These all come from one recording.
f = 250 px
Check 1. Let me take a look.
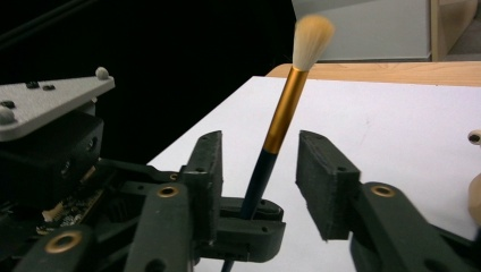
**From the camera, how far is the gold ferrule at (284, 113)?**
0.095 m

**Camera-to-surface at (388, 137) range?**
0.309 m

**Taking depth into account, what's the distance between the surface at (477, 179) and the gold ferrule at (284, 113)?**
0.209 m

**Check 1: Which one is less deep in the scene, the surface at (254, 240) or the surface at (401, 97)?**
the surface at (254, 240)

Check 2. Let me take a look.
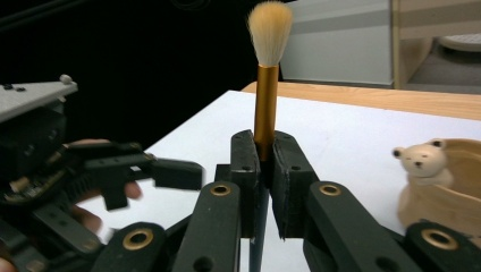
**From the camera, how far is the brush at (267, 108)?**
0.093 m

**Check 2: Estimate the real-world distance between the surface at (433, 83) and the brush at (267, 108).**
1.730 m

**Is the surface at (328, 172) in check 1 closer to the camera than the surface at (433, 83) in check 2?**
yes

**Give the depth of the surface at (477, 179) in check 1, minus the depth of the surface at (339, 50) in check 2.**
-1.285 m

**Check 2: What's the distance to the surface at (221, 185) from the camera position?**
0.073 m

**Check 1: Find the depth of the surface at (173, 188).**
0.073 m

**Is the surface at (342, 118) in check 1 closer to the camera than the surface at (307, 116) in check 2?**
yes

